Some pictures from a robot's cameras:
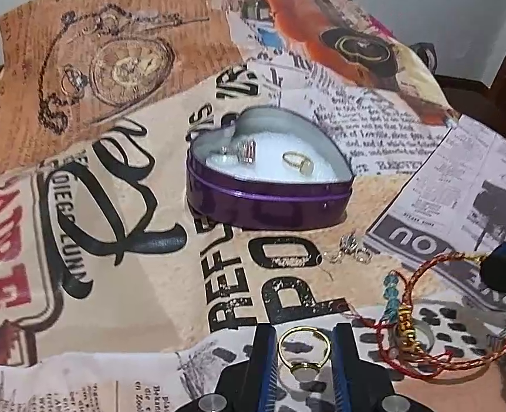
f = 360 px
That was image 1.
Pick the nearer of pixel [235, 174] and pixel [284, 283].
Pixel [284, 283].
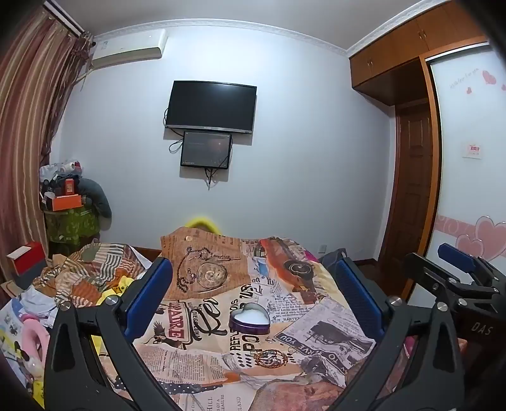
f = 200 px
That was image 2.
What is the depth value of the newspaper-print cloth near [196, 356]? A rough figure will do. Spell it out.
Twenty-nine centimetres.
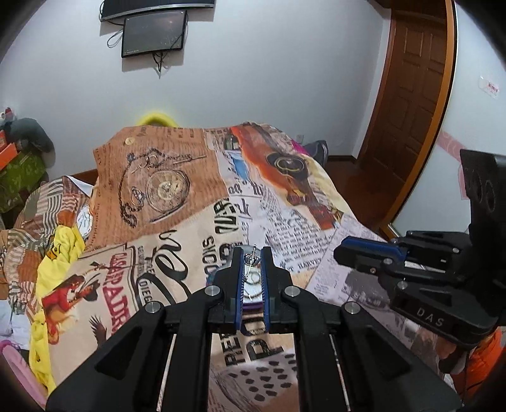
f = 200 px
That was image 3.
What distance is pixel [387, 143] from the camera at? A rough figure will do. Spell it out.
One hundred fifty-nine centimetres.
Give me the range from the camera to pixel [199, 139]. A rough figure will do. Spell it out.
Sixty-nine centimetres.
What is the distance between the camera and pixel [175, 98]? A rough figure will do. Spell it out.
One hundred ten centimetres.
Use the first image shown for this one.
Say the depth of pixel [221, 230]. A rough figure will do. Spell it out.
Twenty-one centimetres.
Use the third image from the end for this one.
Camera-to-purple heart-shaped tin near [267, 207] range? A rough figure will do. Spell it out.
Twenty centimetres.
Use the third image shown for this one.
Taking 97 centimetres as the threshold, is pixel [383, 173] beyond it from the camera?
Yes.
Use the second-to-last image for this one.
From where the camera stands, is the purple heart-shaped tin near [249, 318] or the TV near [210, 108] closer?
The purple heart-shaped tin.
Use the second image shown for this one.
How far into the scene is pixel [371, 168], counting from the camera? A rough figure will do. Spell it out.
One hundred eighty-eight centimetres.
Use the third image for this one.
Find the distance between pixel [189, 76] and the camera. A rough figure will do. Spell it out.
One hundred three centimetres.
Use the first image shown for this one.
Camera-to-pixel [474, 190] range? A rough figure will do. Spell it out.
Twenty-six centimetres.
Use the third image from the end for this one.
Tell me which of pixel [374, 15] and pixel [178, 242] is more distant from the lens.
Pixel [374, 15].
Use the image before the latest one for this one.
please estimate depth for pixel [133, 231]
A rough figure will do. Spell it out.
One hundred fifty-four centimetres.
